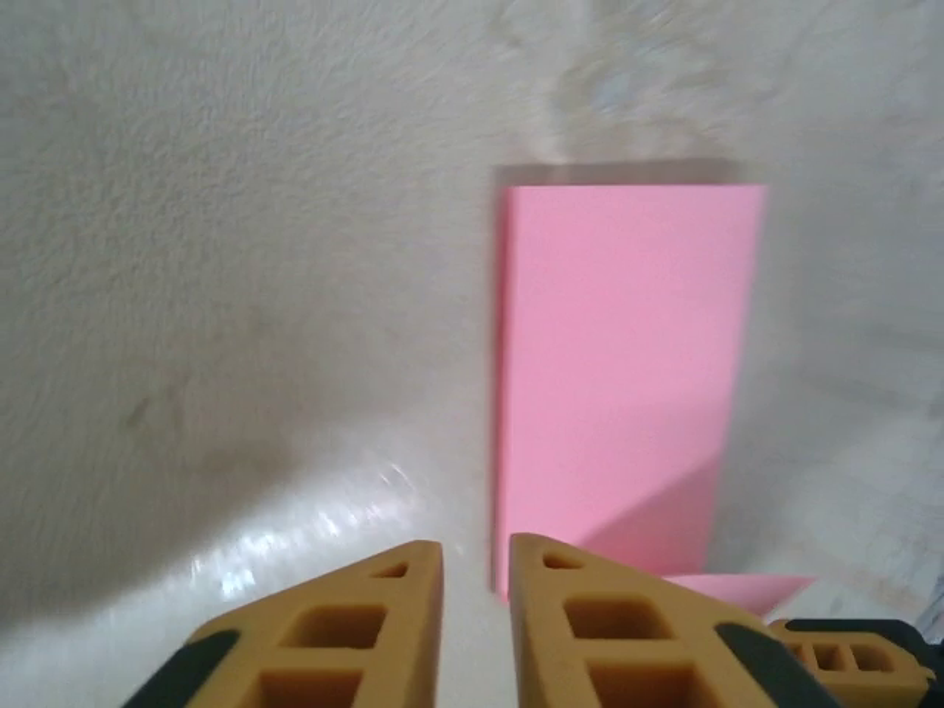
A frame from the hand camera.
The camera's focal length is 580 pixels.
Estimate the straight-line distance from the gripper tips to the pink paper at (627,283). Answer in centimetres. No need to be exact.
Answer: 9 cm
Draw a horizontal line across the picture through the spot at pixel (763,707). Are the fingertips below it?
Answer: no
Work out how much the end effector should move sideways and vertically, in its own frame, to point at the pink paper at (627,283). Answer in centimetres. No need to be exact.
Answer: 4 cm right and 2 cm up
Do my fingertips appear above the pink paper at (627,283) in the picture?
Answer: no
